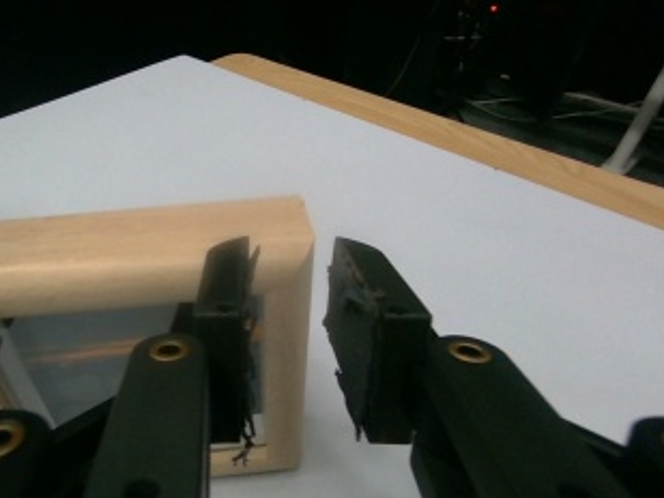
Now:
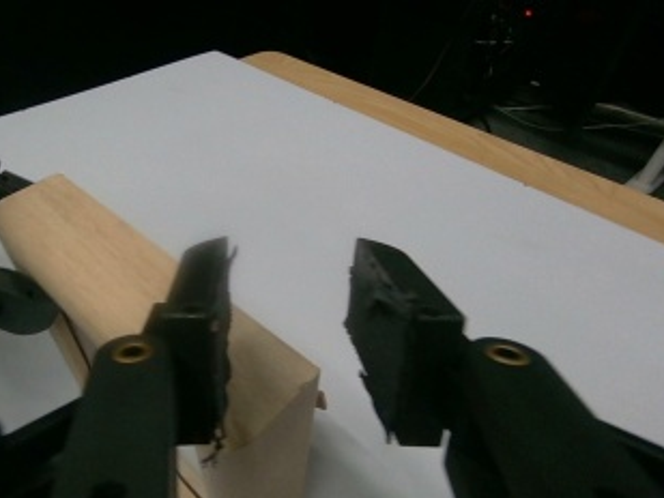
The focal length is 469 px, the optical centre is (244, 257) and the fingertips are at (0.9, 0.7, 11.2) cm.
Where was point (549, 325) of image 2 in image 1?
[529, 311]
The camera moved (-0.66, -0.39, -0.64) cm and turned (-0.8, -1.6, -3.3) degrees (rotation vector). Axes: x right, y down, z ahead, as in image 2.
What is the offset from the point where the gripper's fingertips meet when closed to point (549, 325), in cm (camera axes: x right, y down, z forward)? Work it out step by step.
Same point in image 1: (529, 311)
Lens distortion: small
Without the rotation = (529, 311) rotated by (0.8, 1.6, 3.3) degrees = (543, 322)
Disparity in x = 543 − 549 = -6 px, too small to triangulate
Depth ≈ 26.8 cm
Right of the camera ≈ 17.6 cm
Down from the camera ≈ 3.9 cm
Offset = (right, down, depth) − fingertips = (17.6, 3.9, 26.8) − (0.9, 0.7, 11.2) = (16.7, 3.2, 15.6) cm
Between the fingers? no
